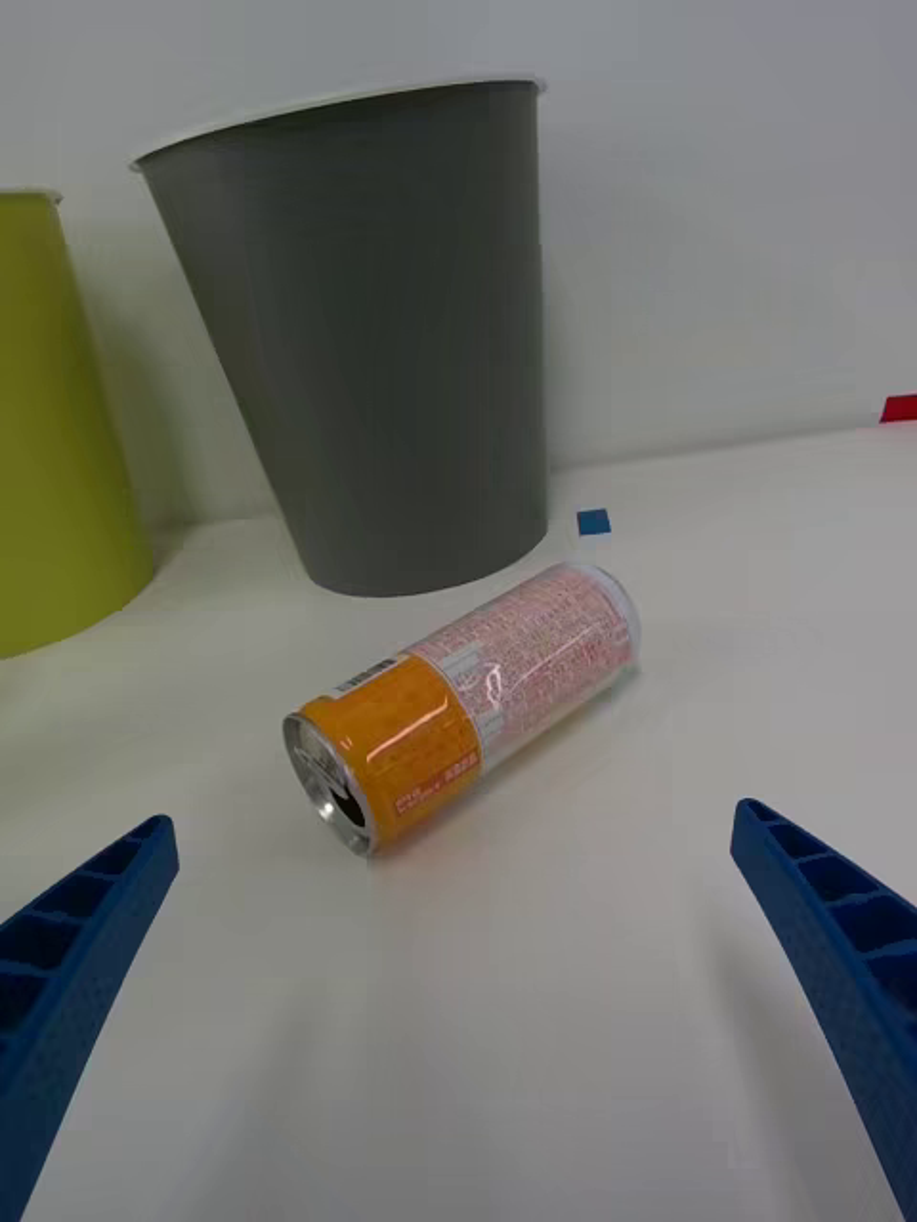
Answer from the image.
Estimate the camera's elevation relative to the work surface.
The lens's height over the work surface is 18.4cm.
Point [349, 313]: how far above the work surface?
Point [349, 313] is 15.0cm above the work surface.
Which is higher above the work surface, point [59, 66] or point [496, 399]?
The one that's higher is point [59, 66].
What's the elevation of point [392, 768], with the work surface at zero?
Measured up from the work surface, point [392, 768] is at 3.8cm.
